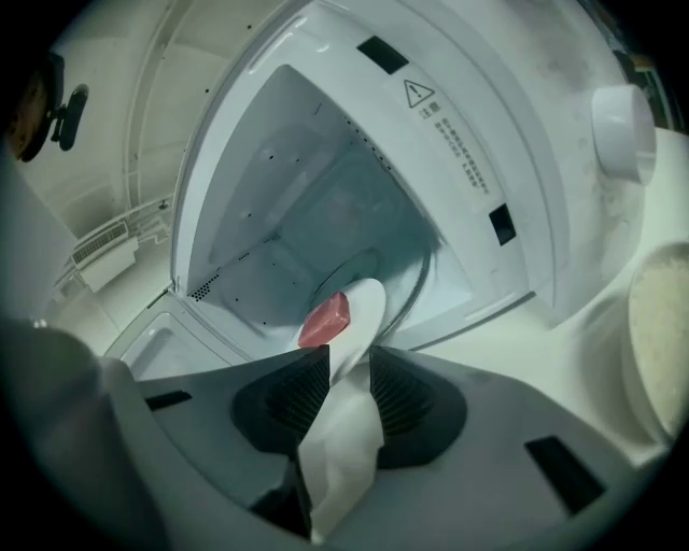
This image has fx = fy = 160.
Note to self: check how much farther the point at 312,277 is from the camera than the point at 229,299. -> 17.6 centimeters
What depth would a depth sensor at the camera report for the point at 257,163? -> 12.9 centimeters
Distance of the point at 465,249 from the lens? -> 7.7 centimeters
How far is the point at 207,288 from where the picture was taken? -> 20.3 centimeters
depth from camera for the point at 238,236 -> 23.5 centimeters
Give me the range from the camera to the point at 448,297. -> 10.5 centimeters
